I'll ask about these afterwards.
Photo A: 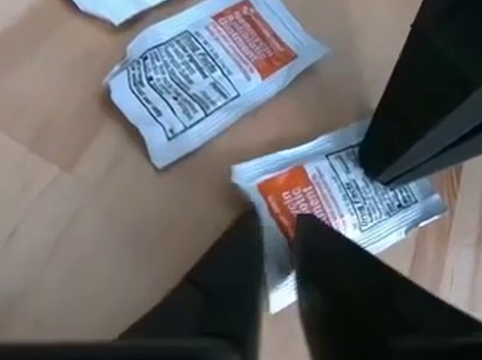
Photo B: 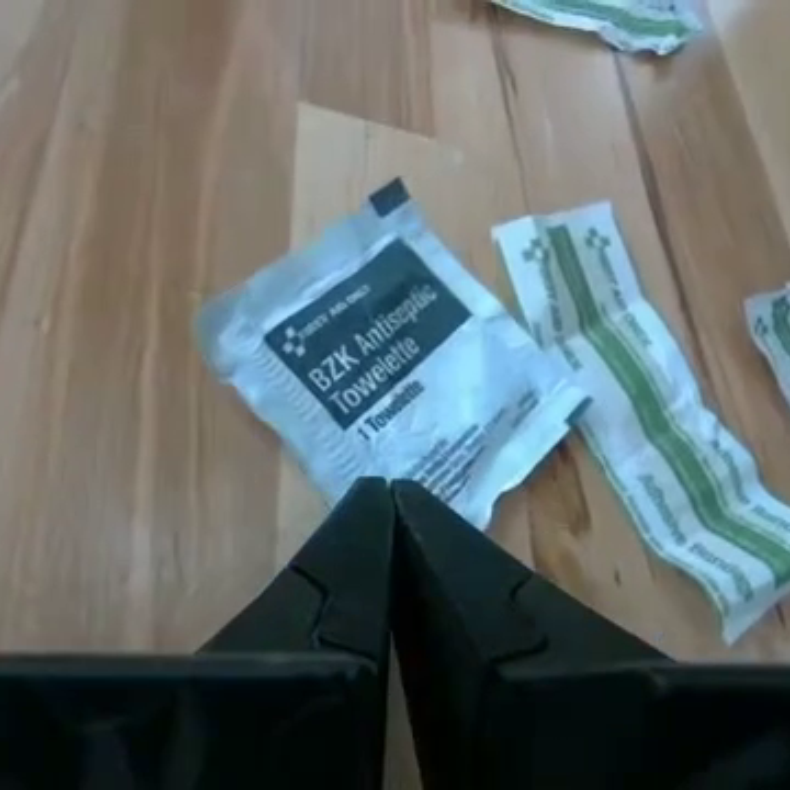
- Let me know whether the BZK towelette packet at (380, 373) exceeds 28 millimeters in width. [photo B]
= yes
